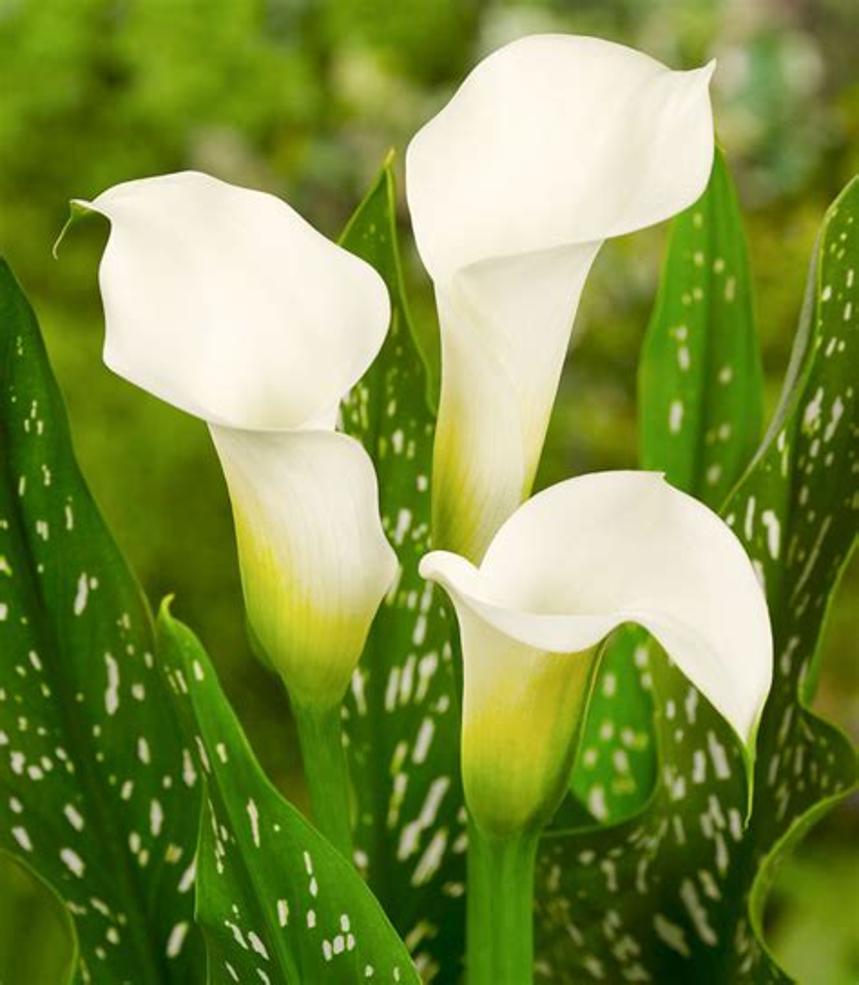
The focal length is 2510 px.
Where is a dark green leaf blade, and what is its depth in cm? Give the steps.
Location: (408, 641)
Edges: (386, 171), (423, 975)
Size in the image = √((423 − 386)² + (975 − 171)²) = 805 px
Actual size ≈ 20.3 cm
Depth = focal length × actual size ÷ size in the image = 2510 × 20.3 ÷ 805 = 63.3 cm
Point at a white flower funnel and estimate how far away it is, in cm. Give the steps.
Location: (261, 397)
Edges: (185, 172), (345, 687)
Size in the image = √((345 − 185)² + (687 − 172)²) = 539 px
Actual size ≈ 11.2 cm
Depth = focal length × actual size ÷ size in the image = 2510 × 11.2 ÷ 539 = 52.2 cm
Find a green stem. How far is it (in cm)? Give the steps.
Location: (327, 772)
Edges: (312, 707), (345, 857)
Size in the image = √((345 − 312)² + (857 − 707)²) = 154 px
Actual size ≈ 3.3 cm
Depth = focal length × actual size ÷ size in the image = 2510 × 3.3 ÷ 154 = 53.8 cm
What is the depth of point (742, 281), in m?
0.657
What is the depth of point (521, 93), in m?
0.536
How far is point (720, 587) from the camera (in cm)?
46.6
